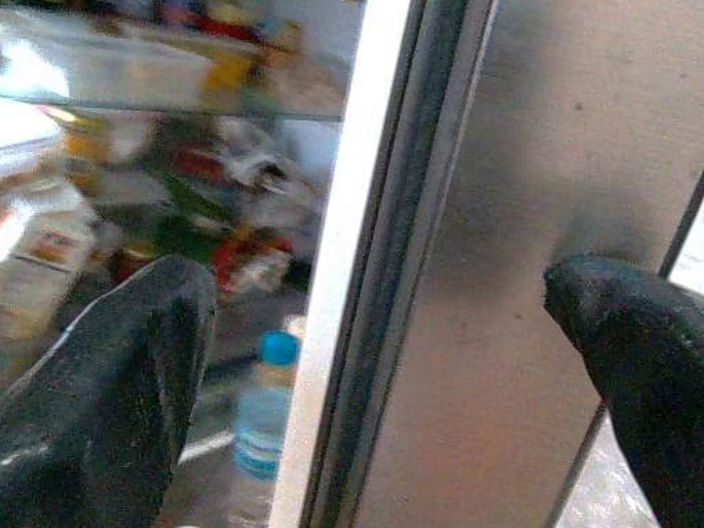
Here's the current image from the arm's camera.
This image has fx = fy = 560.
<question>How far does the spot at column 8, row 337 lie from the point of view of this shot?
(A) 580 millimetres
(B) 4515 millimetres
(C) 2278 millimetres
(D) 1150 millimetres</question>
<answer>(A) 580 millimetres</answer>
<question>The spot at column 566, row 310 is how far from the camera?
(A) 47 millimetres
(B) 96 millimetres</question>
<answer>(B) 96 millimetres</answer>
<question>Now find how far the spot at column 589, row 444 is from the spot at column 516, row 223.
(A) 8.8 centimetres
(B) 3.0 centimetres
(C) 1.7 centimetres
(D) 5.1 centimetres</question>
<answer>(D) 5.1 centimetres</answer>
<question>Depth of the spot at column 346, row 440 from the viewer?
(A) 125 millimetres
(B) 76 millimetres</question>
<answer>(A) 125 millimetres</answer>
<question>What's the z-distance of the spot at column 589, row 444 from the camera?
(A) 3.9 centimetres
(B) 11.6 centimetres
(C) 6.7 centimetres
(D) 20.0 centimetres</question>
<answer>(B) 11.6 centimetres</answer>
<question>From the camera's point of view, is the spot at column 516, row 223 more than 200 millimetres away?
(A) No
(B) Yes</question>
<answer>(A) No</answer>
